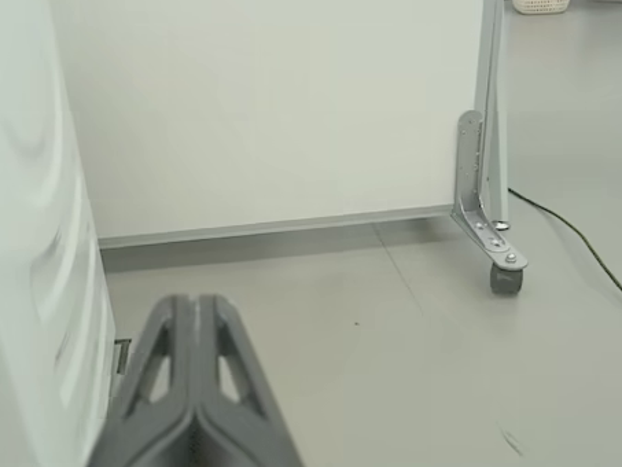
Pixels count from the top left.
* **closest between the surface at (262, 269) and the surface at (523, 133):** The surface at (262, 269).
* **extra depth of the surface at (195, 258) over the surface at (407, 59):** 0.174 m.
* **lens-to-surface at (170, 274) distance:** 1.158 m.
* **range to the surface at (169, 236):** 1.102 m.
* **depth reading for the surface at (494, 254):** 1.047 m.
